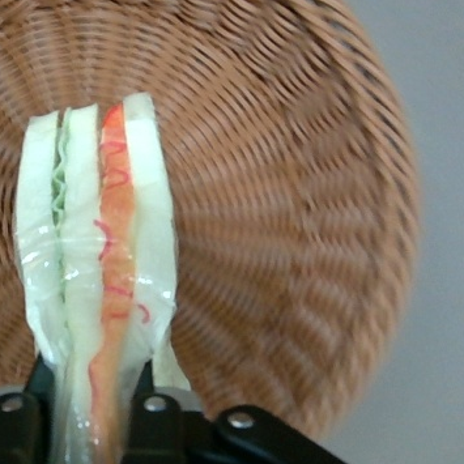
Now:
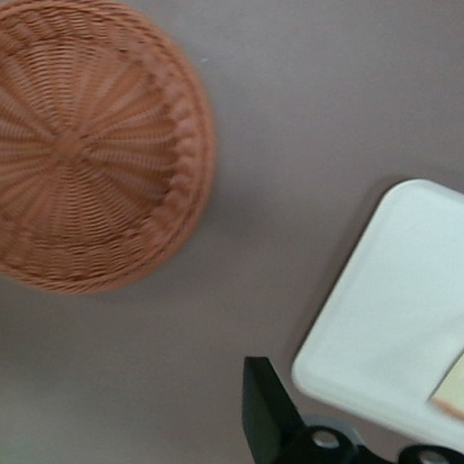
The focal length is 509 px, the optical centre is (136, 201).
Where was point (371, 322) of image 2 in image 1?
out of view
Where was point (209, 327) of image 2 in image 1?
out of view
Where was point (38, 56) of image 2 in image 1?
[95, 30]
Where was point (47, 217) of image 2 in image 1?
[3, 324]
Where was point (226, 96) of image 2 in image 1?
hidden
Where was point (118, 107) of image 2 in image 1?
[209, 177]
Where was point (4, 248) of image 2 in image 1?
out of view
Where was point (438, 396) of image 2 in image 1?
out of view
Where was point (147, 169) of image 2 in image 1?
[219, 303]
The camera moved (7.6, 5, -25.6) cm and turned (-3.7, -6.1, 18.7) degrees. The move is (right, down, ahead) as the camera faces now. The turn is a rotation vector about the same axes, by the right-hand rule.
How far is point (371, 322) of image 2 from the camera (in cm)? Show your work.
In image 1: out of view, so can't triangulate
Estimated depth: about 55.0 cm
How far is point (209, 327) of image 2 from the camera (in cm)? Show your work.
In image 1: out of view, so can't triangulate
Estimated depth: about 57.6 cm
